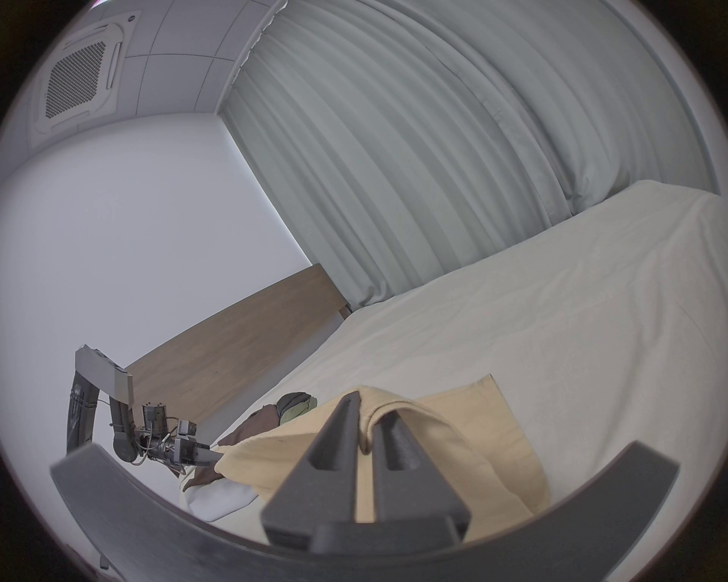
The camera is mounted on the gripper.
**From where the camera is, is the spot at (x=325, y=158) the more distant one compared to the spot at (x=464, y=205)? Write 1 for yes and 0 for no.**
1

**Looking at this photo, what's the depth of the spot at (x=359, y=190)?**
About 111.4 centimetres.

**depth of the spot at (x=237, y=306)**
About 100.2 centimetres.

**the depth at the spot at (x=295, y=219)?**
About 136.1 centimetres.

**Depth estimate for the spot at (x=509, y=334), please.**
About 35.1 centimetres.

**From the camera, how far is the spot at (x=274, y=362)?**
About 100.0 centimetres.

